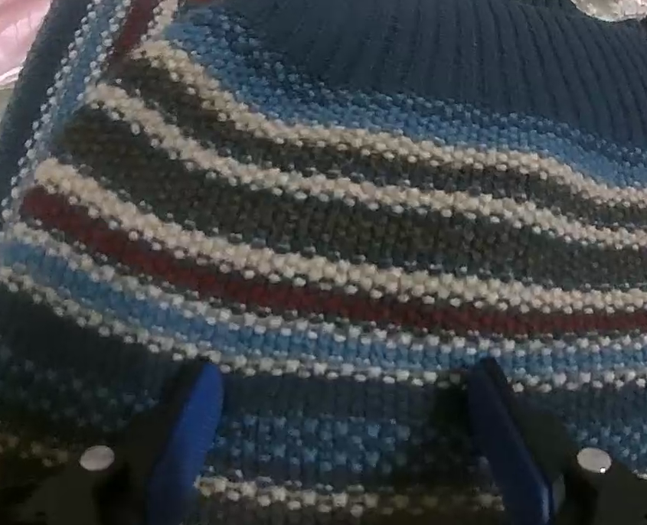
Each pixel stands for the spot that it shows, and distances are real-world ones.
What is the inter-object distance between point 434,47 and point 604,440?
0.454ft

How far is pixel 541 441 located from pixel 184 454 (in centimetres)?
7.0

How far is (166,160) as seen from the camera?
12.1 cm

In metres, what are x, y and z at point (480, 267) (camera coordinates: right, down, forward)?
(0.042, 0.001, 0.122)

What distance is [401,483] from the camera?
0.099 metres

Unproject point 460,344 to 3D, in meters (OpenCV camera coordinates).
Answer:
(0.034, 0.021, 0.114)

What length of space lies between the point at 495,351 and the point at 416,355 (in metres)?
0.021

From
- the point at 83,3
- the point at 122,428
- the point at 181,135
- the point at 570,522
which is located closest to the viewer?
the point at 570,522

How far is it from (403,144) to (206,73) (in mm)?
61

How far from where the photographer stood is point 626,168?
13.8cm

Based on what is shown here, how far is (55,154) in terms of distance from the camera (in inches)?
4.15

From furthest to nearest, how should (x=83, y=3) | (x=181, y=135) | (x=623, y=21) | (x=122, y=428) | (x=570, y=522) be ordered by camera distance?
(x=623, y=21) → (x=83, y=3) → (x=181, y=135) → (x=122, y=428) → (x=570, y=522)

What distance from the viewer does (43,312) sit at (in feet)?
0.316

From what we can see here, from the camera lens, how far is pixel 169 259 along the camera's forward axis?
0.377 ft

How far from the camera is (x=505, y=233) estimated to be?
0.126 meters

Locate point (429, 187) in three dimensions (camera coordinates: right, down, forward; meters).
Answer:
(0.030, -0.021, 0.129)

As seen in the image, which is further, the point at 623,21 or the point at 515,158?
the point at 623,21

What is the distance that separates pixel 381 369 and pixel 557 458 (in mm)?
48

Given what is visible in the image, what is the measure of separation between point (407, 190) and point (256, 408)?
0.070 meters

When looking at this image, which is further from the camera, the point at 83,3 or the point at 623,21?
the point at 623,21

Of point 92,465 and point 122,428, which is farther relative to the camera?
point 122,428

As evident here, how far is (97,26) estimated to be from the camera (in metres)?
0.144

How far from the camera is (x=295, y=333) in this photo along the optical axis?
114mm
